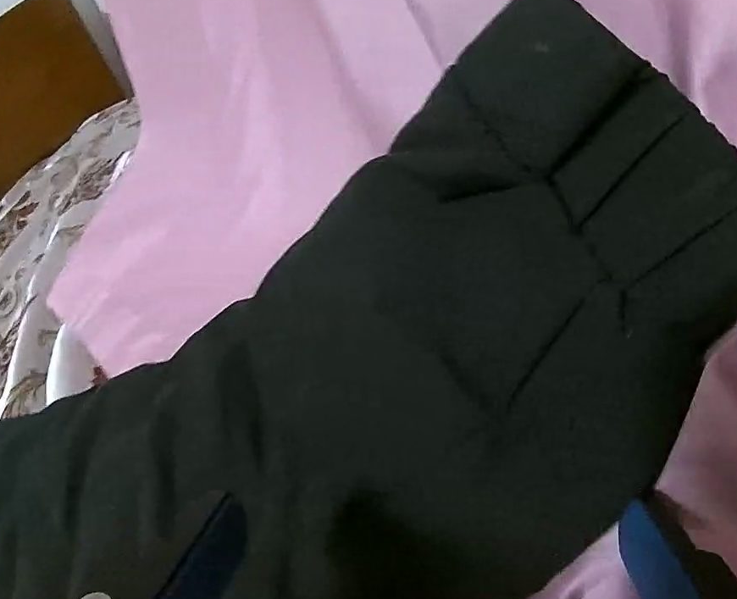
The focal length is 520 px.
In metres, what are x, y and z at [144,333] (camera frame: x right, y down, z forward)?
(-0.159, 0.020, 0.345)

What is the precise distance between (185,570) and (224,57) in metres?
0.37

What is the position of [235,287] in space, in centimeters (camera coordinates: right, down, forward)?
(-8.5, -0.9, 33.0)

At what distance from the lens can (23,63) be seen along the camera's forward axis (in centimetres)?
116.2

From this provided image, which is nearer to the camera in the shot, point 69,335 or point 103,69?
point 69,335

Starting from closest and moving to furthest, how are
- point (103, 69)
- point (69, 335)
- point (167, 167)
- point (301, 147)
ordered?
point (301, 147), point (69, 335), point (167, 167), point (103, 69)

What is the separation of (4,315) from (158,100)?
40.0cm

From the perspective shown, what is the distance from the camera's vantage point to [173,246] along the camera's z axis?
40.1 centimetres

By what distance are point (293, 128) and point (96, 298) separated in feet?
0.74

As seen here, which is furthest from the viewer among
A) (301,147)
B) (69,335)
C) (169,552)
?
(69,335)

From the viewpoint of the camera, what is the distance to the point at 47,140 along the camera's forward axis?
4.161 ft

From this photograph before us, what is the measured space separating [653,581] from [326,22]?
286 mm

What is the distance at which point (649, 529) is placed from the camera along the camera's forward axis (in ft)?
0.30

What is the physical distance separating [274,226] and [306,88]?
0.09m

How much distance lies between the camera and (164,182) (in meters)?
0.47

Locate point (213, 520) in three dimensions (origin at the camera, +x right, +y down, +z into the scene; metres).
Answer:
(-0.033, 0.044, 0.098)

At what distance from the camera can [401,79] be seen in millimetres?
237

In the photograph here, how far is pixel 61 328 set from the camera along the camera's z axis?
0.44 metres

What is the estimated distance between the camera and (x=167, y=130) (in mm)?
482

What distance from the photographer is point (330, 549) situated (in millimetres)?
140

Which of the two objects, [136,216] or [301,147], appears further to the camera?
[136,216]

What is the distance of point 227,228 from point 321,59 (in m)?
0.15

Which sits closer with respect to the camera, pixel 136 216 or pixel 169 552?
pixel 169 552
